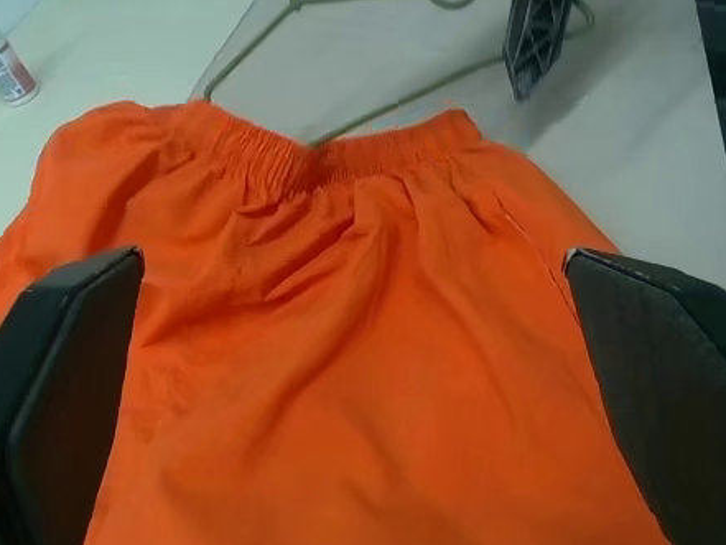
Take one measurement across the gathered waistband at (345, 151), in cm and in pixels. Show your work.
Physical size ≈ 15.1 cm
Opposite edges: (190, 145), (448, 155)
Apparent size = √((448 - 190)² + (155 - 145)²) = 258 px
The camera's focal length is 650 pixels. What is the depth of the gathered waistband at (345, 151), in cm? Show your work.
Depth = focal length · physical size / apparent size = 650 · 15.1 / 258 = 38.0 cm
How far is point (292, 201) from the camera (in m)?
0.364
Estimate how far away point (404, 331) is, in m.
0.297
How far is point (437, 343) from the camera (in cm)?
28.6
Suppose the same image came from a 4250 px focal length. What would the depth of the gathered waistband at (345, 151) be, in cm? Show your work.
Depth = focal length · physical size / apparent size = 4250 · 15.1 / 258 = 248.7 cm
